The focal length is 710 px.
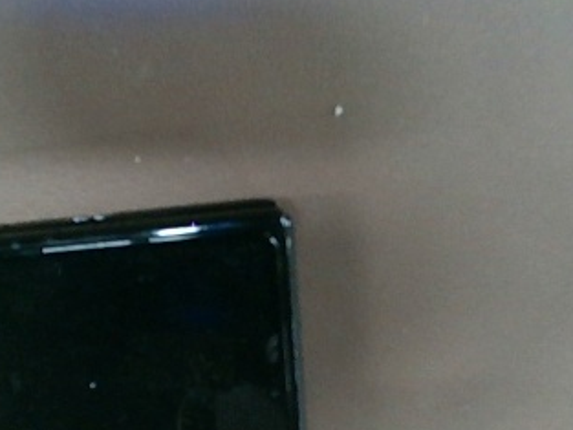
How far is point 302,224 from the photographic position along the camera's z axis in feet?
0.436

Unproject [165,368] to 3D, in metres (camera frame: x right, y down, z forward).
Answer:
(-0.023, 0.029, 0.131)

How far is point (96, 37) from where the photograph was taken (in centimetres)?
11.9

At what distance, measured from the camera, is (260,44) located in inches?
4.81

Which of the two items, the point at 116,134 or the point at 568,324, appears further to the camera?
the point at 568,324

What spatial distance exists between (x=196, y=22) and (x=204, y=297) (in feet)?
0.154

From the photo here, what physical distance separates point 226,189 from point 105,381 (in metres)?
0.043

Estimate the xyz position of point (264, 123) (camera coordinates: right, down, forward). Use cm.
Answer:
(-0.4, -1.6, 12.6)

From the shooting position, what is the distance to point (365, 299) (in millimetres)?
139

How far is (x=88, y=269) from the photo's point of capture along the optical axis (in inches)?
4.86

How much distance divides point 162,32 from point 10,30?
0.025m

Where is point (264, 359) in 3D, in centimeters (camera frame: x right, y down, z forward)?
(-0.4, 2.7, 13.2)

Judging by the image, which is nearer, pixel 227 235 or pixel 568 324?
pixel 227 235

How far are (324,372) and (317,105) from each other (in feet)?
0.175

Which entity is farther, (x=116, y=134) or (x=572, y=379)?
(x=572, y=379)

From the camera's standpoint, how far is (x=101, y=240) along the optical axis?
0.123 metres

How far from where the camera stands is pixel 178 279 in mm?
125

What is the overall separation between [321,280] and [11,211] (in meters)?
0.059

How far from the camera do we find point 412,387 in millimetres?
146

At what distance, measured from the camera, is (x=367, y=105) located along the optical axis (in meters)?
0.127
